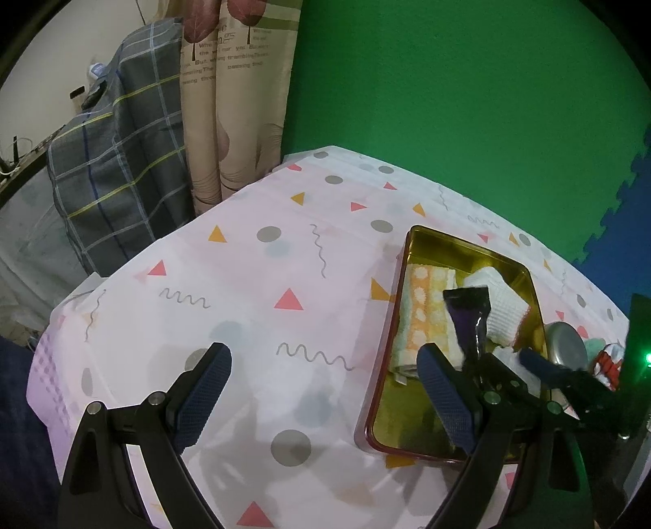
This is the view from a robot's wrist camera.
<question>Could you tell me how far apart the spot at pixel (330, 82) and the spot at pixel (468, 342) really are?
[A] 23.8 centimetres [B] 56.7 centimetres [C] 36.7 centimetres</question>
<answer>[B]</answer>
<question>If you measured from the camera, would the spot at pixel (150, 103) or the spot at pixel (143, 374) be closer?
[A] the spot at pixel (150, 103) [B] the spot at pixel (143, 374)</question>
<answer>[B]</answer>
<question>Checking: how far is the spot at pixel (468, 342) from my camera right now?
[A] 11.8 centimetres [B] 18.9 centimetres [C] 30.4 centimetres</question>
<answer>[B]</answer>
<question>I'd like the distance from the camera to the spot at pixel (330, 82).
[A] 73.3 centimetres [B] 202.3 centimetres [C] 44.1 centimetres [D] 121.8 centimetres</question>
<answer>[C]</answer>
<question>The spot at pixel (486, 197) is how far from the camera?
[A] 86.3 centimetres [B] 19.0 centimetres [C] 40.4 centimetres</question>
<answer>[C]</answer>
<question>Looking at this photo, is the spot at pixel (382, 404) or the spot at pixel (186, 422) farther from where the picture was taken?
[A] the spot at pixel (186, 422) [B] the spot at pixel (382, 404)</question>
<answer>[B]</answer>
